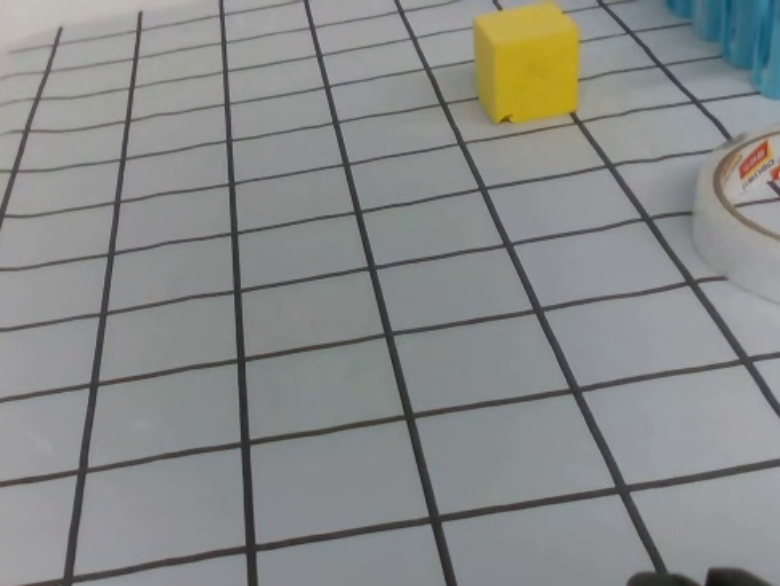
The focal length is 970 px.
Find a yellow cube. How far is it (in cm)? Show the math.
Location: (527, 60)
Opposite edges: (476, 65), (578, 60)
Size in pixels = √((578 - 476)² + (65 - 60)²) = 102 px
True size ≈ 4.4 cm
Depth = focal length × true size / size in pixels = 970 × 4.4 / 102 = 41.8 cm
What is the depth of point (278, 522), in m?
0.27
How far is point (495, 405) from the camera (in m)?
0.29
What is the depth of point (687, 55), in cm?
46.1
